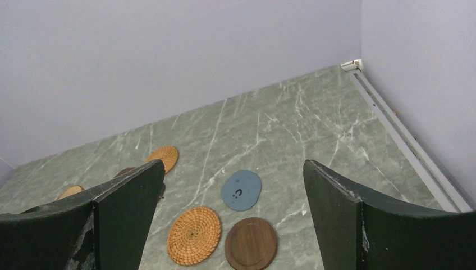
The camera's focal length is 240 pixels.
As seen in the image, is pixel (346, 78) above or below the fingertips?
Above.
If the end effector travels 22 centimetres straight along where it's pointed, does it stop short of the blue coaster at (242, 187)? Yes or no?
No.
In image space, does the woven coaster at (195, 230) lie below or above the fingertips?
Below.
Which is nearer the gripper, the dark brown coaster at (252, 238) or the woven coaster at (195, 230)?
The dark brown coaster.
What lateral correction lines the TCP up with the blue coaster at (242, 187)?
Right: 0.5 centimetres.
